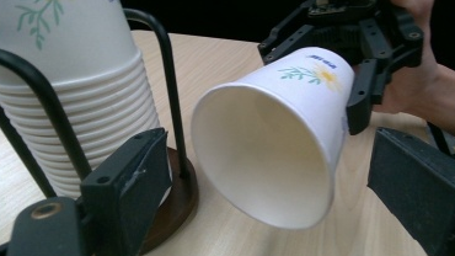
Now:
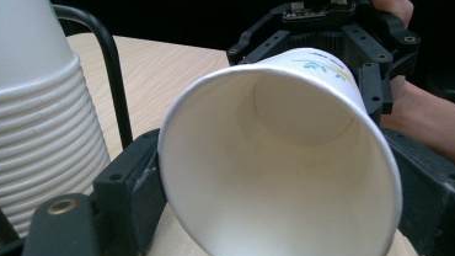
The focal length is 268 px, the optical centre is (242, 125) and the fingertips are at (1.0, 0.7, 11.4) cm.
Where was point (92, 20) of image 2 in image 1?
[152, 19]
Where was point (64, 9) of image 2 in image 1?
[130, 11]
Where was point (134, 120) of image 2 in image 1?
[180, 106]
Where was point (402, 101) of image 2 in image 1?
[436, 86]
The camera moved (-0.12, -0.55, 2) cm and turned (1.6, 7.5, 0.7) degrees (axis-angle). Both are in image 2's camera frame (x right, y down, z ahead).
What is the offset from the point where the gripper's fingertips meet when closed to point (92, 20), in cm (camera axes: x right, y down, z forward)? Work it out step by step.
In image 1: (152, 19)
Lens distortion: small
With the camera's turn undone = (152, 19) rotated by (-1.6, -7.5, -0.7) degrees = (111, 23)
Shift in x = 111 − 92 = 19 px
Pixels from centre = 111 − 242 = -131 px
Depth = (focal length × move right − pixels from centre × move ahead) ÷ shift = (268 × (-0.12) − (-131) × 2) ÷ 19 = (-32.16 − (-262)) ÷ 19 = 229.84 ÷ 19 = 12.1 cm
Right of the camera = (x − centre x) × depth ÷ focal length = (92 − 242) × 12.1 ÷ 268 = -6.8 cm
Down from the camera = (y − centre y) × depth ÷ focal length = (20 − 125) × 12.1 ÷ 268 = -4.7 cm
From the fingertips = (right, down, depth) − fingertips = (-6.8, -4.7, 12.1) − (1.0, 0.7, 11.4) = (-7.8, -5.4, 0.7) cm
Between the fingers? no
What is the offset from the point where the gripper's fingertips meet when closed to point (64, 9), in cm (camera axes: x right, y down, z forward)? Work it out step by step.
In image 1: (130, 11)
Lens distortion: small
With the camera's turn undone = (130, 11) rotated by (-1.6, -7.5, -0.7) degrees = (86, 14)
Shift in x = 86 − 64 = 22 px
Pixels from centre = 86 − 242 = -156 px
Depth = (focal length × move right − pixels from centre × move ahead) ÷ shift = (268 × (-0.12) − (-156) × 2) ÷ 22 = (-32.16 − (-312)) ÷ 22 = 279.84 ÷ 22 = 12.7 cm
Right of the camera = (x − centre x) × depth ÷ focal length = (64 − 242) × 12.7 ÷ 268 = -8.4 cm
Down from the camera = (y − centre y) × depth ÷ focal length = (9 − 125) × 12.7 ÷ 268 = -5.5 cm
From the fingertips = (right, down, depth) − fingertips = (-8.4, -5.5, 12.7) − (1.0, 0.7, 11.4) = (-9.4, -6.2, 1.3) cm
Between the fingers? no
